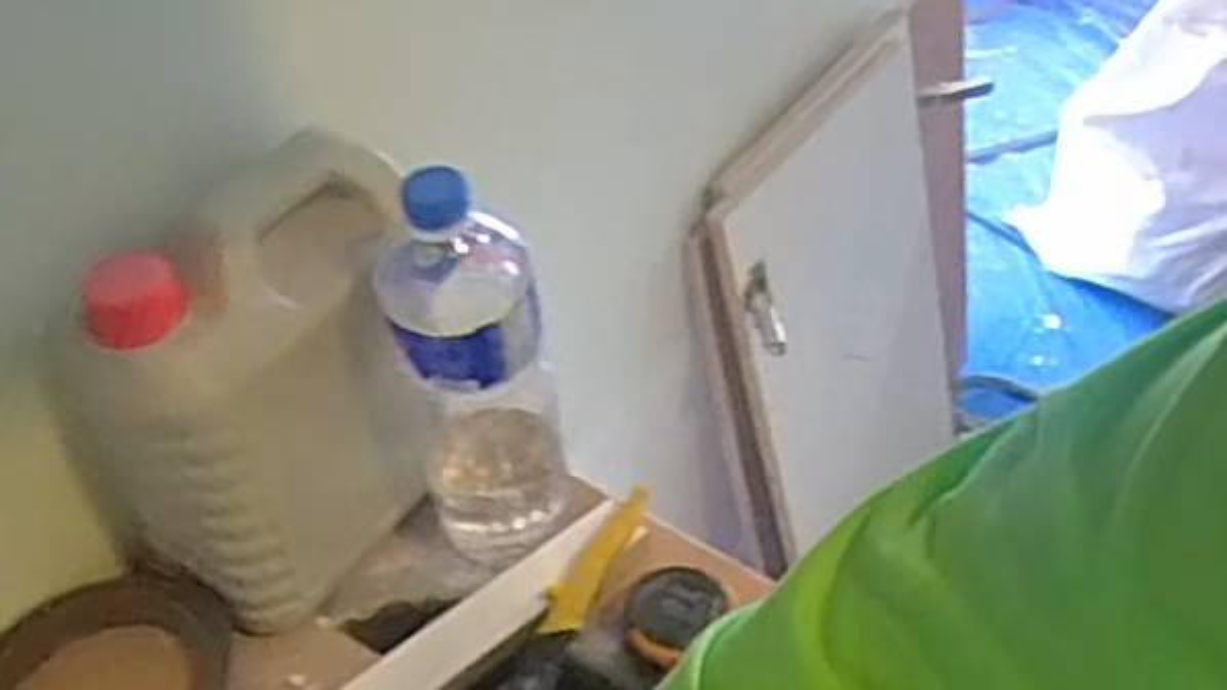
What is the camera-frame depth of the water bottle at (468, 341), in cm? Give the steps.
Edges: (423, 166), (527, 550)
True size across the line of sight ~ 21.0 cm
Size in pixels = sqrt((527 - 423)**2 + (550 - 166)**2) = 398 px
Focal length ~ 1310 px
Distance from the camera = focal length * true size / size in pixels = 1310 * 21.0 / 398 = 69.1 cm
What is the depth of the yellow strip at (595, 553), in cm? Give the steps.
Edges: (638, 486), (551, 634)
True size across the line of sight ~ 9.5 cm
Size in pixels = sqrt((638 - 551)**2 + (634 - 486)**2) = 172 px
Distance from the camera = focal length * true size / size in pixels = 1310 * 9.5 / 172 = 72.4 cm
